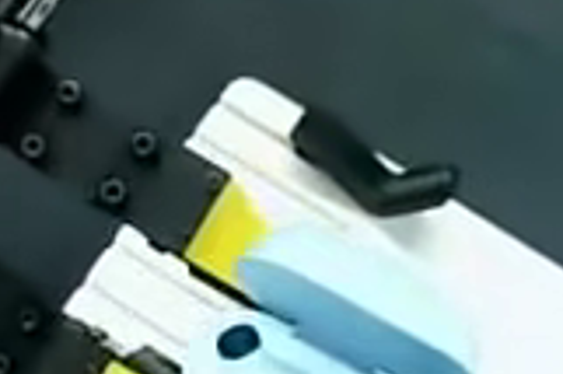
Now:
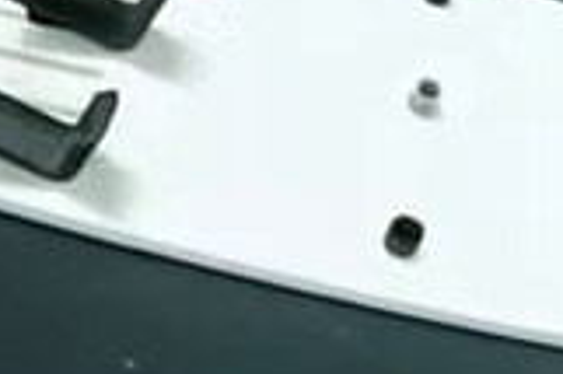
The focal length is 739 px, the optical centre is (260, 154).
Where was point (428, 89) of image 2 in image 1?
out of view
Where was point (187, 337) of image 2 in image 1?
out of view
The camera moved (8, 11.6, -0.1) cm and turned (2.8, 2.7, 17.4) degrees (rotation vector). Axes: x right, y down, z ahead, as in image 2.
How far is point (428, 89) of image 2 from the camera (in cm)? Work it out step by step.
Match in image 1: out of view, so can't triangulate
Depth ≈ 27.3 cm
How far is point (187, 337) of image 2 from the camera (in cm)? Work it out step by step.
Match in image 1: out of view, so can't triangulate
Depth ≈ 23.4 cm
